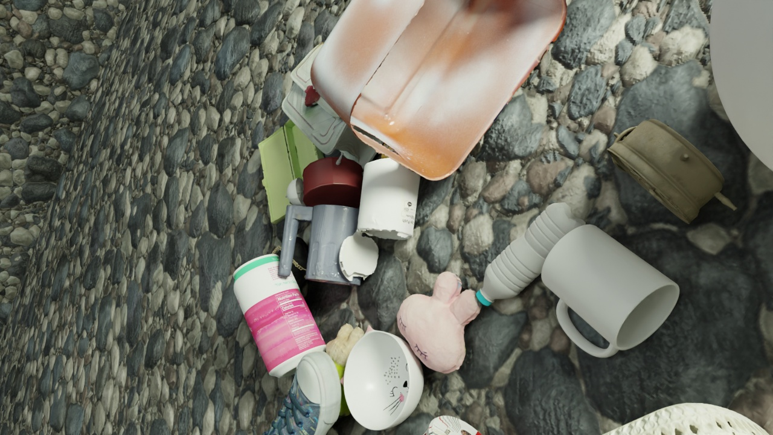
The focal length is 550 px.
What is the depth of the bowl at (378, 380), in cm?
67.7
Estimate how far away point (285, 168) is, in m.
0.957
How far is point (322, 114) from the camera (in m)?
0.808
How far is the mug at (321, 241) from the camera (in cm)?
78.9
